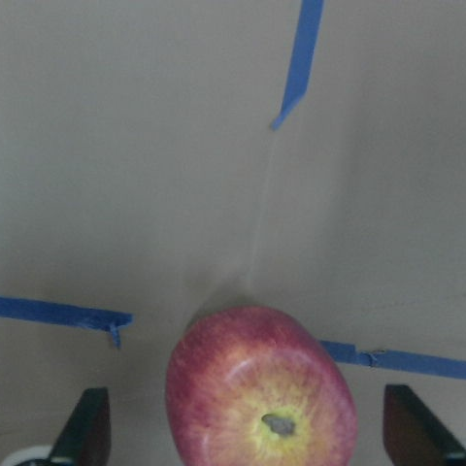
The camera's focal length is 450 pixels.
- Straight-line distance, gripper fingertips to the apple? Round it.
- Approx. 0.01 m.
